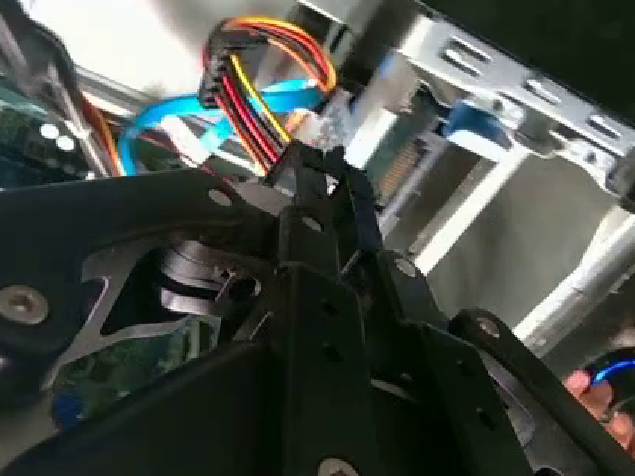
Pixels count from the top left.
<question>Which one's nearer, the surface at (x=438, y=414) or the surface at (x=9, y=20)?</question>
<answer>The surface at (x=438, y=414).</answer>
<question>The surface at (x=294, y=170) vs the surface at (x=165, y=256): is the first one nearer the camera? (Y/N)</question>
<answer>N.</answer>
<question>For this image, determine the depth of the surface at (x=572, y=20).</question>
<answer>13.9 cm.</answer>
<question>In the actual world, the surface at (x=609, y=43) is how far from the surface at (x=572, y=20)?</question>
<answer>1.2 cm.</answer>
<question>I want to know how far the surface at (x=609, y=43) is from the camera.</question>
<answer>14.4 cm.</answer>
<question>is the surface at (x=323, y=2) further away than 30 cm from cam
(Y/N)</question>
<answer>N.</answer>
